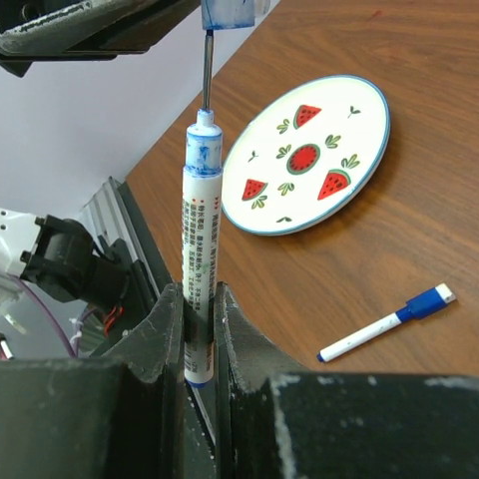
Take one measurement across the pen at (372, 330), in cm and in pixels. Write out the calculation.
Physical size ≈ 11.1 cm
Endpoints: (317, 358), (451, 291)
Apparent size = √((451 − 317)² + (358 − 291)²) = 150 px
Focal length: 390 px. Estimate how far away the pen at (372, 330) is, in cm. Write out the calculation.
Depth = focal length × physical size / apparent size = 390 × 11.1 / 150 = 28.9 cm
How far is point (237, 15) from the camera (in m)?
0.093
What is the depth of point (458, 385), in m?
0.033
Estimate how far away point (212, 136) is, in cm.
9.9
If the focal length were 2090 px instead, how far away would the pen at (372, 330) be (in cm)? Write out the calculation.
Depth = focal length × physical size / apparent size = 2090 × 11.1 / 150 = 154.7 cm
